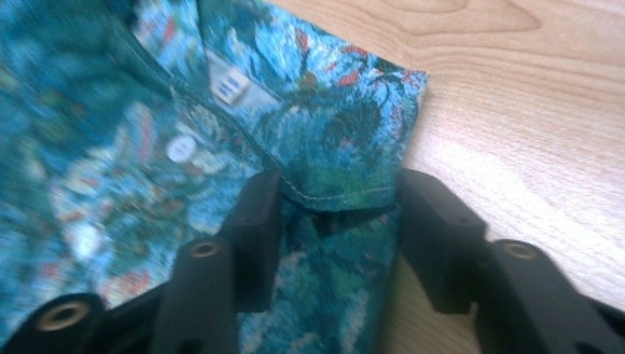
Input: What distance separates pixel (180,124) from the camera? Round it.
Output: roughly 15 cm
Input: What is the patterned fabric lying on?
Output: The patterned fabric is lying on a light wood-grain surface.
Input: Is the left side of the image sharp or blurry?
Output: Blurry
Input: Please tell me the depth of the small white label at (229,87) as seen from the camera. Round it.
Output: roughly 13 cm
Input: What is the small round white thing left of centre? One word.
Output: Button
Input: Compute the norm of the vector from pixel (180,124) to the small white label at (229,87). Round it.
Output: roughly 3 cm
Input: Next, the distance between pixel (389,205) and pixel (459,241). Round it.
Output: roughly 3 cm
